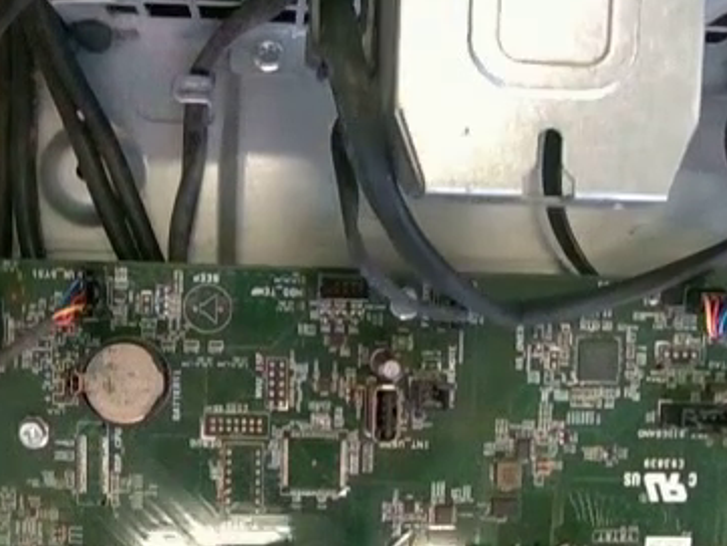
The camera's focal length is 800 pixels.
Operator: Quick one: point 568,81 nearer the lens than point 180,520?
Robot: yes
Operator: Calculate the distance from point 593,174 to point 568,81. Tell me briefly.
Robot: I'd say 15 mm.
Operator: Measured from the camera, is point 381,307 farther than point 568,103?
Robot: yes
